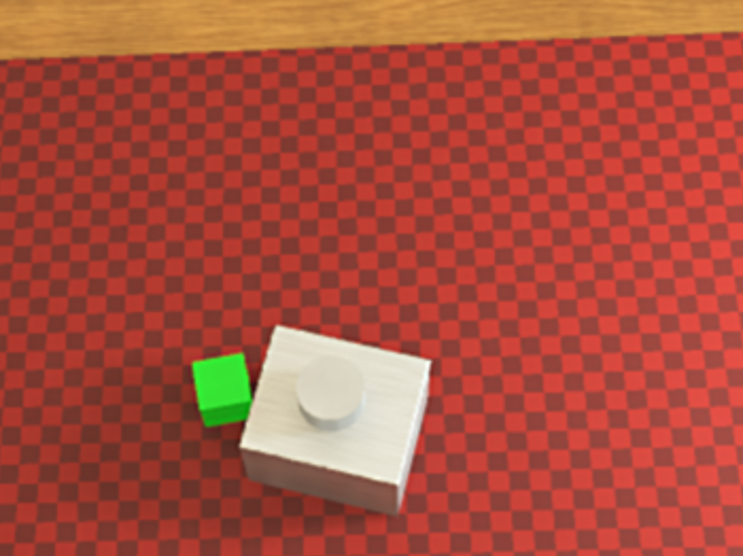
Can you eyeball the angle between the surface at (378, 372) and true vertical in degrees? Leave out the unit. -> 90
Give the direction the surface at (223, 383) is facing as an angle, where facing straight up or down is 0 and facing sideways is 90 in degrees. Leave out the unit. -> 0
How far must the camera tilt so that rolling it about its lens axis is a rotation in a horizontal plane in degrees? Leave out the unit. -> 25
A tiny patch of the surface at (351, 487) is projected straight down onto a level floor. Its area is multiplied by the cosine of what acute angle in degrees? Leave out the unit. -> 90
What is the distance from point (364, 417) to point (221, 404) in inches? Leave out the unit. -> 3.3
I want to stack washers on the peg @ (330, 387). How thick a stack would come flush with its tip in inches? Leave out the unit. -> 0.7
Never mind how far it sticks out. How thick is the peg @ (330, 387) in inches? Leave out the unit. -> 1.3
